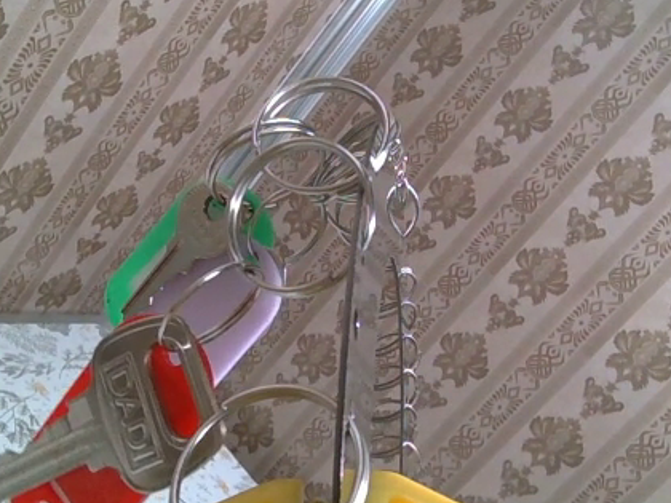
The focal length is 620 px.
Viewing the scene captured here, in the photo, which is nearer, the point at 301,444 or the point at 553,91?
the point at 553,91

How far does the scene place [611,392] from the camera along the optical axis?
0.696m

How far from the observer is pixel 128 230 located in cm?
82.5

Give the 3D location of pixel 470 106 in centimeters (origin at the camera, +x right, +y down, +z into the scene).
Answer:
(16.8, -18.1, 79.1)

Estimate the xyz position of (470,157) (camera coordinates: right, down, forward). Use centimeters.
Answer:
(16.7, -11.6, 78.4)

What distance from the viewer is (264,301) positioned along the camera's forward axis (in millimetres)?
118

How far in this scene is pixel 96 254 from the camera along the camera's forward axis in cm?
81.0

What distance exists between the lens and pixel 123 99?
67.1cm

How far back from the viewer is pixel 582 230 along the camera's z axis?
727 millimetres

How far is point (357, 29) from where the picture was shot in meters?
0.841

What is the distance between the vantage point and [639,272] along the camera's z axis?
0.700m

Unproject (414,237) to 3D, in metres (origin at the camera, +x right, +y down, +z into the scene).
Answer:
(0.100, -0.018, 0.799)

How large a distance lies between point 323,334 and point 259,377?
0.114 m

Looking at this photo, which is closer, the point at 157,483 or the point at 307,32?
the point at 157,483

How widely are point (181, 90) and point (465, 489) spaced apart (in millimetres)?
581

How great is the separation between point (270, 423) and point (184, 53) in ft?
1.601

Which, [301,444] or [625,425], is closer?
[625,425]

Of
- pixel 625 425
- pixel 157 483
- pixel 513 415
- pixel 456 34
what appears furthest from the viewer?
pixel 456 34

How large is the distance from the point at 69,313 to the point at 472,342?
53.3cm

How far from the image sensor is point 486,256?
0.764 m

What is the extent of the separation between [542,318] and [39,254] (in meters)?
0.599

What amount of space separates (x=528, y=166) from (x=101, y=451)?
72.8cm

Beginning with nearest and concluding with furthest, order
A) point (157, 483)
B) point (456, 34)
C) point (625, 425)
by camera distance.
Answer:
point (157, 483) < point (625, 425) < point (456, 34)
